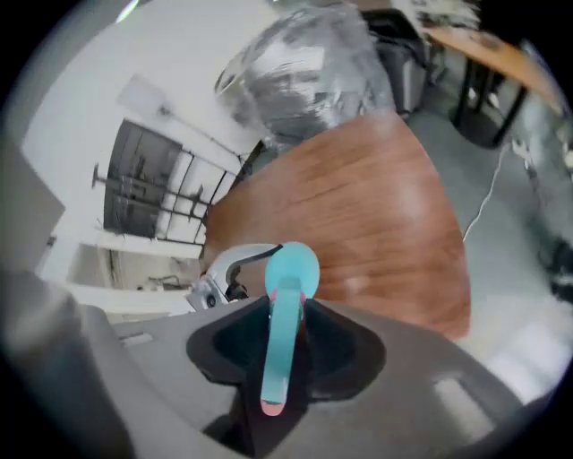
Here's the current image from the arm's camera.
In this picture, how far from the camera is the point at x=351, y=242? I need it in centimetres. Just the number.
27.3
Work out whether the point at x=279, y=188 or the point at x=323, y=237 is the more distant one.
point at x=279, y=188
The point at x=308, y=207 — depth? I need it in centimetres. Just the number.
35.2
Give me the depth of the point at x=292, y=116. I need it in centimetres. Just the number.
43.5
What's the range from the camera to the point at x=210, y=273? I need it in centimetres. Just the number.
17.1
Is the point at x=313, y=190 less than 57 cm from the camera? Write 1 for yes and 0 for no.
1
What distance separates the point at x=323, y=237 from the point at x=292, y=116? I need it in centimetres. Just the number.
47.5
